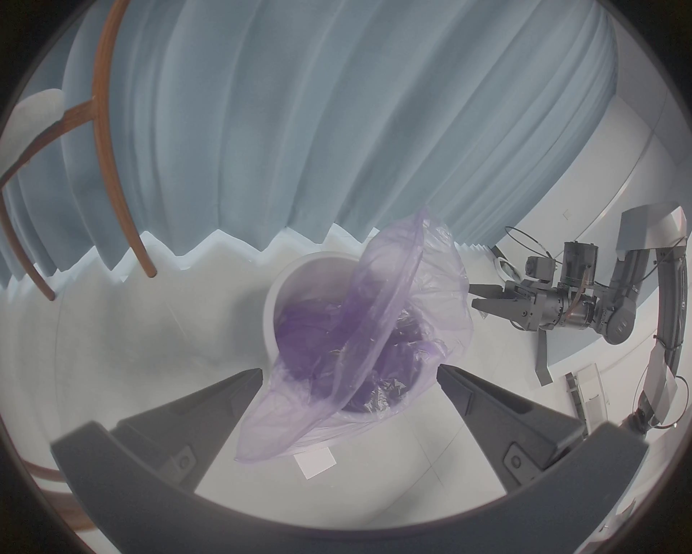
Q1. Point column 319, row 294 is how far from the camera, in cm?
A1. Approximately 33.6 cm

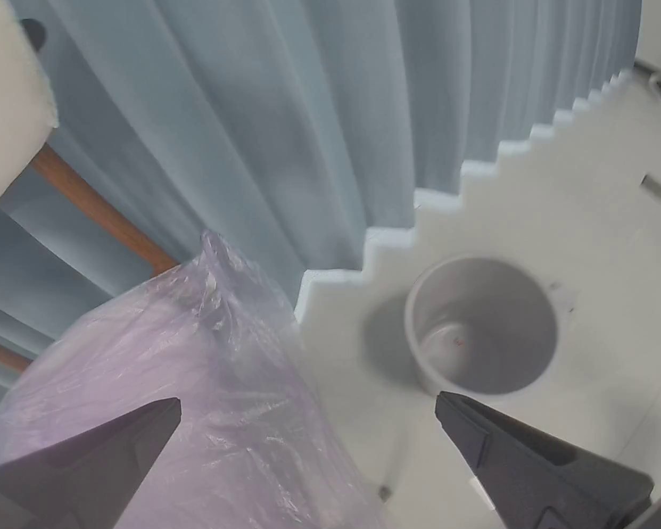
Q2. Point column 172, row 80 is how far from the camera, in cm?
A2. Approximately 27.4 cm

